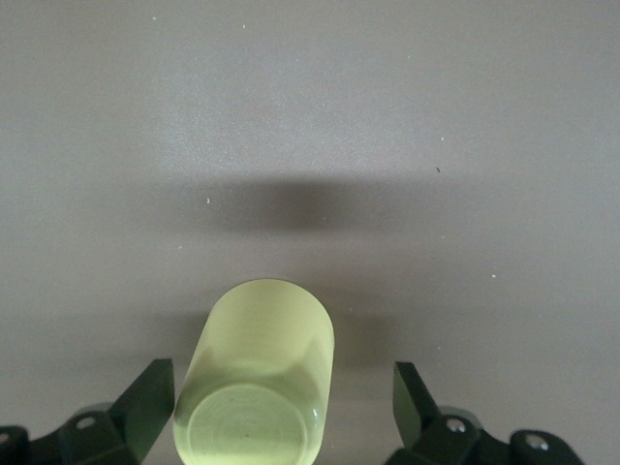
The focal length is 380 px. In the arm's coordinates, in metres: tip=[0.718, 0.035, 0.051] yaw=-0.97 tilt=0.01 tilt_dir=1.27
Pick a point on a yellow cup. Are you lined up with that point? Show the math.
Yellow cup: at (257, 383)
Going straight down, the gripper lands at: (287, 370)
Error right in the image ≈ -0.008 m
Error up in the image ≈ 0.014 m, after correcting for the viewing angle (in raw pixels, the point is below the landing spot)
Image right, in the arm's axes = (cos(yaw), sin(yaw)) = (cos(-0.97), sin(-0.97)) = (0.565, -0.825)
Image up, in the arm's axes = (-sin(yaw), cos(yaw)) = (0.825, 0.565)
Move = error right × image right + error up × image up = -0.008 × (0.565, -0.825) + 0.014 × (0.825, 0.565) = (0.007, 0.015) m
Target = tip + move = (0.718, 0.035) + (0.007, 0.015) = (0.725, 0.050) m
Length of the move = √(0.007² + 0.015²) = 0.017 m
Lined up (within 0.02 m)? 0.017 < 0.02, so yes
